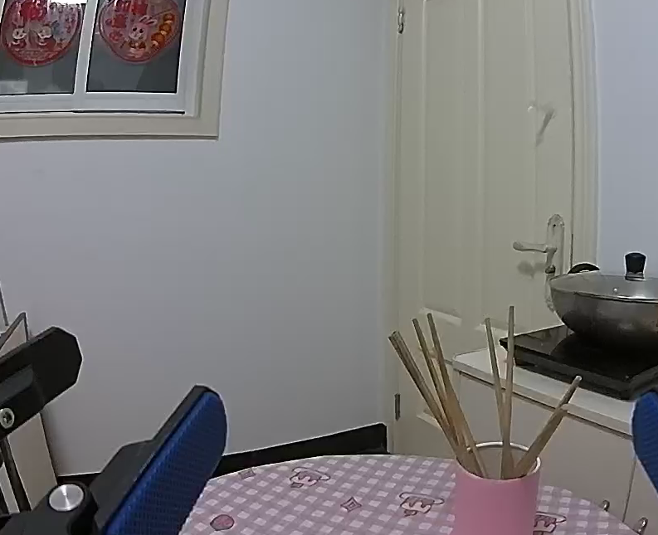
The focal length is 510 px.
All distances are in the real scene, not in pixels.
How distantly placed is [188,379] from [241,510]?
128.1 centimetres

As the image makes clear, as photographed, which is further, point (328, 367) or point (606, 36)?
point (328, 367)

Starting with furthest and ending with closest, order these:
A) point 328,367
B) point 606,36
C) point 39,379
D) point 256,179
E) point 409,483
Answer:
point 328,367 > point 256,179 > point 606,36 > point 409,483 > point 39,379

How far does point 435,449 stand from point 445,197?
3.022 feet

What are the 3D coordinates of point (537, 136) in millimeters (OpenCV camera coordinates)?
(551, -354, 1268)

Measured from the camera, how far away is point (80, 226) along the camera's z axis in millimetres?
1565

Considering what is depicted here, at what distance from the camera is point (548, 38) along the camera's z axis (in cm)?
119.4

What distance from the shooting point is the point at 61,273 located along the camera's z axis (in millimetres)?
1548

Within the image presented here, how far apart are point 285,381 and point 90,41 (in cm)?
144.0

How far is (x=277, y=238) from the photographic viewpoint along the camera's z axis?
184.3 centimetres

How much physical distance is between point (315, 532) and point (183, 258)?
1340 millimetres

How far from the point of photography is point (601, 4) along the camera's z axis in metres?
1.02

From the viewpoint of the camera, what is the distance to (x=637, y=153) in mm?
985

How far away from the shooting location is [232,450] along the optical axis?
1843 mm

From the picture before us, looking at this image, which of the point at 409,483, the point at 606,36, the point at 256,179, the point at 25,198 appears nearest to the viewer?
the point at 409,483

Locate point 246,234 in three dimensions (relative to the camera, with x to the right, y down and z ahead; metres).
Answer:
(-0.291, -0.114, 1.799)

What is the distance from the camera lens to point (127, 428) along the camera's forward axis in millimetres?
1672

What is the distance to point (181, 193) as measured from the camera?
169.1 centimetres

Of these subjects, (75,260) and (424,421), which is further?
(424,421)

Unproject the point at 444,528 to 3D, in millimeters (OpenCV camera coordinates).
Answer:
(113, 284, 494)

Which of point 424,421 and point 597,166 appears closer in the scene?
point 597,166

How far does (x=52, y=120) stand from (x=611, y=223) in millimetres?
1687

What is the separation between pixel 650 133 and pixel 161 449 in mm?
1176
